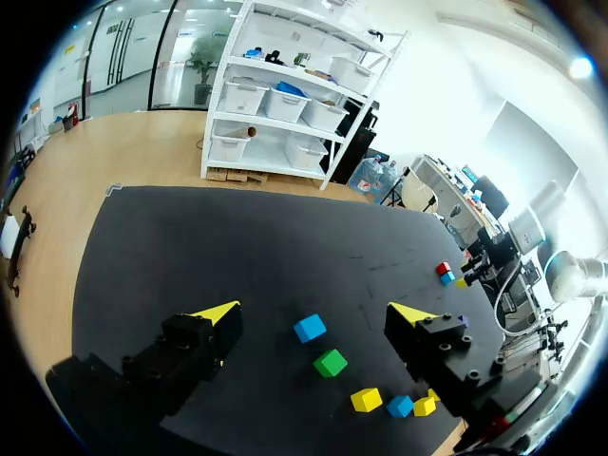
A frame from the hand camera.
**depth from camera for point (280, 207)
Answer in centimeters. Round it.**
43

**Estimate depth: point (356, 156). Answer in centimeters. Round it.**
189

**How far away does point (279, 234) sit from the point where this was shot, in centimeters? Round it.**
38

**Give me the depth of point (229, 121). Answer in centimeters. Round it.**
132

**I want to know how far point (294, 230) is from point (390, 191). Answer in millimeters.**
1696

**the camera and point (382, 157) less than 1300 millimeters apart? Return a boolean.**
False

